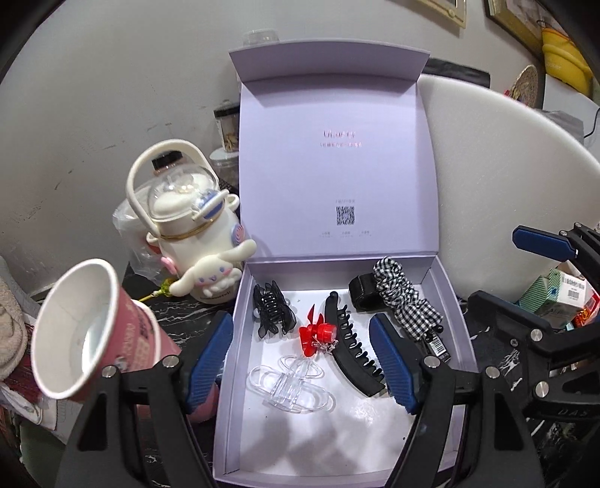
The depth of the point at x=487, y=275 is 211 mm.
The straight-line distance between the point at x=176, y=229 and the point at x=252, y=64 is 202 mm.
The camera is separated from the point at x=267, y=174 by 233 mm.
